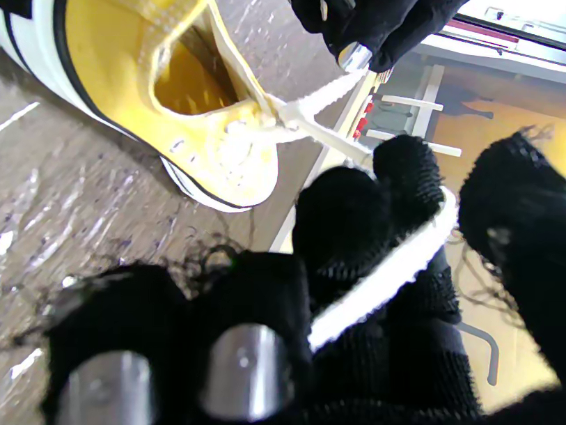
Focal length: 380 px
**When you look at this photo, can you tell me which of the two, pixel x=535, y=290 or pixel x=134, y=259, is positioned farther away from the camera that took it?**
pixel x=134, y=259

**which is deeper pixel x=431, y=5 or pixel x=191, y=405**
pixel x=431, y=5

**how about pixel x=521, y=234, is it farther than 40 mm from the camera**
yes

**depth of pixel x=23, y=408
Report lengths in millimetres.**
206

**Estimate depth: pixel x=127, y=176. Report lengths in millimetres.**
223

